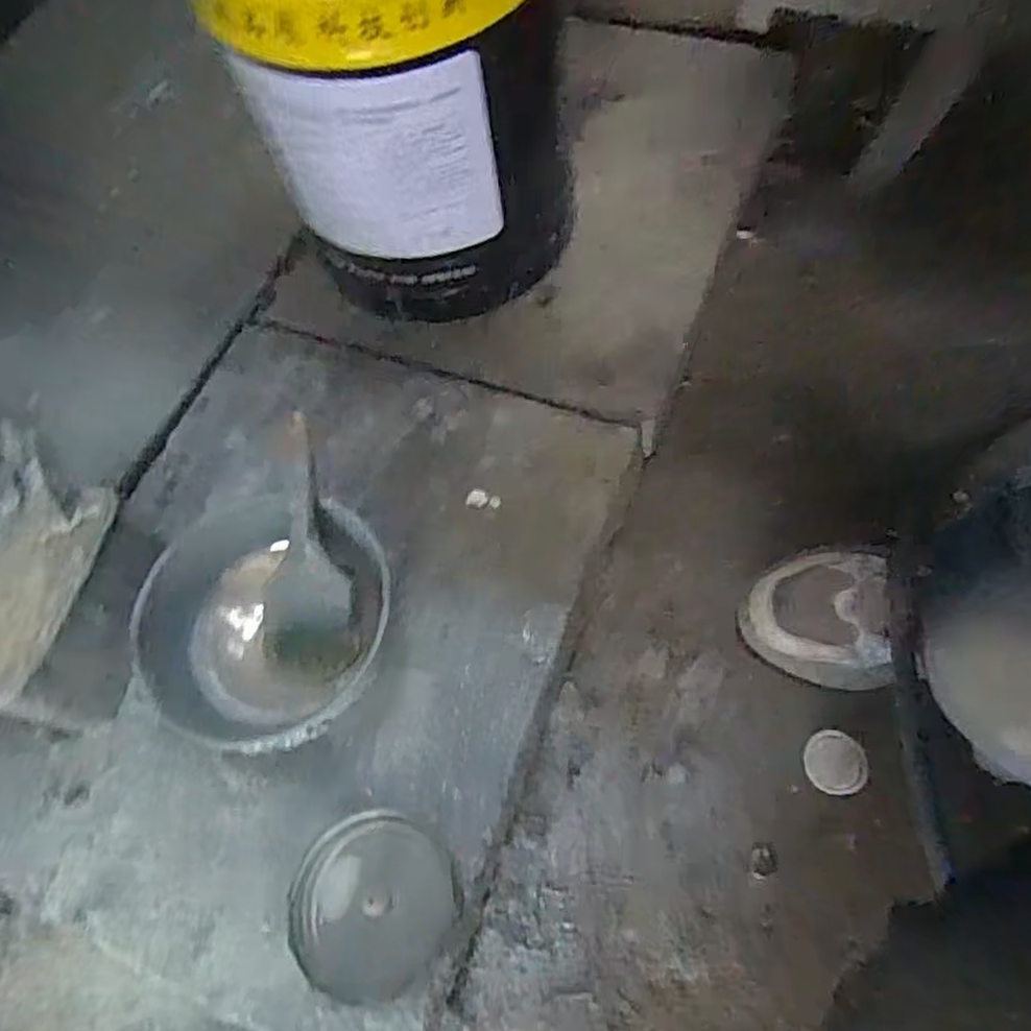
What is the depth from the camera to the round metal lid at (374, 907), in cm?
45.0
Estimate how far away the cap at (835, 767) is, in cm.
53.5
